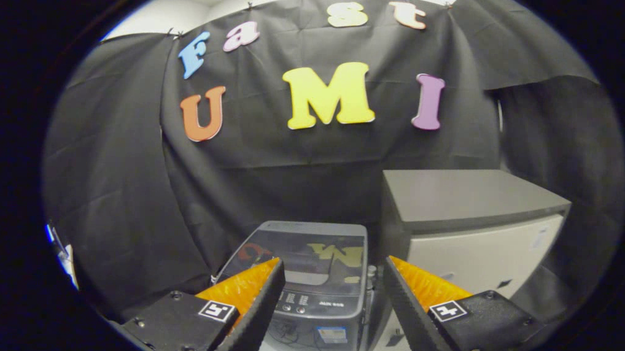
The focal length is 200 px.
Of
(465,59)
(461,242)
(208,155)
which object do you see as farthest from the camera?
(208,155)

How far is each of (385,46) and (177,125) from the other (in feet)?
3.876

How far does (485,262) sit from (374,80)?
2.665 feet

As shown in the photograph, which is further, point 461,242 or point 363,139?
point 363,139

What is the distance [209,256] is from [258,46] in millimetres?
1441

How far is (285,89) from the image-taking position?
2.581ft

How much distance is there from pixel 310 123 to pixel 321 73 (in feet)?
0.861

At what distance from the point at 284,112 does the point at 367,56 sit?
0.464m

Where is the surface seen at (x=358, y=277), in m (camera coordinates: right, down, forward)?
(0.106, 0.291, 0.418)

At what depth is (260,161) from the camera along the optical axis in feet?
2.969

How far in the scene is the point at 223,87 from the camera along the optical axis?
0.832m

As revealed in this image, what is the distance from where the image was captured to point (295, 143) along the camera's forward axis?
84.8 cm

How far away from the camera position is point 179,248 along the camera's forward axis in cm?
95.3

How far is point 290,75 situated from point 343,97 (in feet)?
0.879

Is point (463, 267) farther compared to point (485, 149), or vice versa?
point (485, 149)

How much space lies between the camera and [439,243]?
0.768ft

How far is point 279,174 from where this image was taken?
908mm

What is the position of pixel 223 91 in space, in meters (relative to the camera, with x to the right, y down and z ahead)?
(-0.465, -0.484, 0.839)

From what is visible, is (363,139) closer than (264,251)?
No

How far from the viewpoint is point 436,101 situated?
666mm

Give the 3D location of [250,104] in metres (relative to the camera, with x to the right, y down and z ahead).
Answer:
(-0.298, -0.377, 0.836)

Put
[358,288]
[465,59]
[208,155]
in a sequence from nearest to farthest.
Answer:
[358,288] < [465,59] < [208,155]

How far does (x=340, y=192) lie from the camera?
0.877 metres
